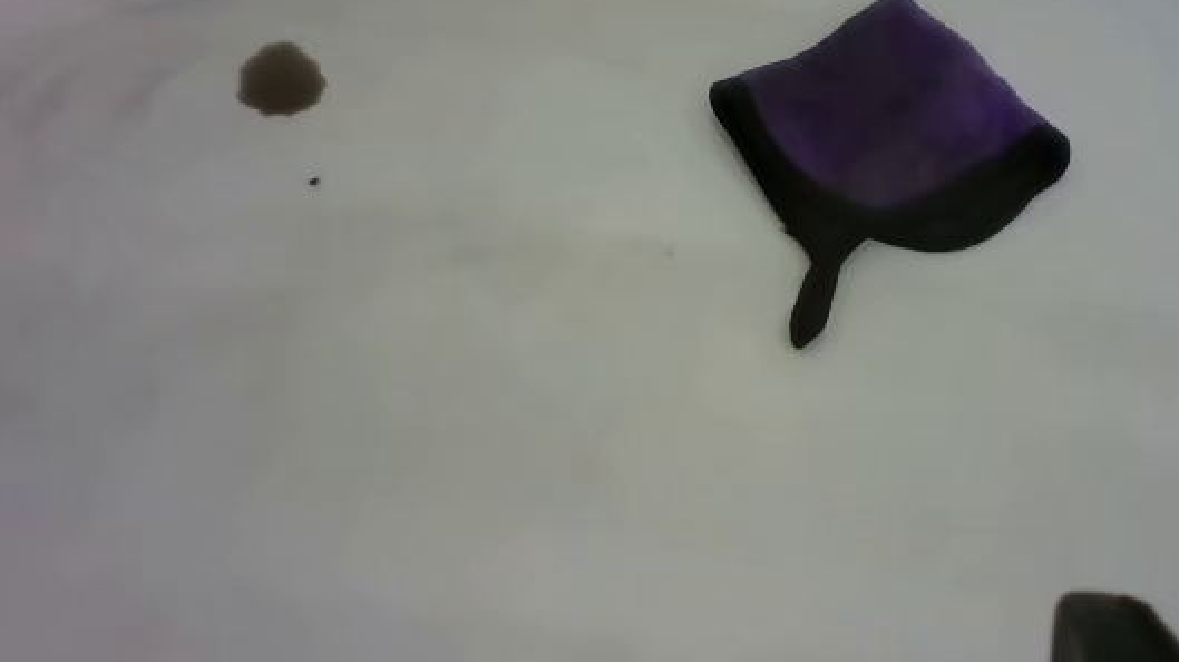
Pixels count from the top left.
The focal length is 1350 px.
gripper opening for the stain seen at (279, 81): 33 mm
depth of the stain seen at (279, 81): 594 mm
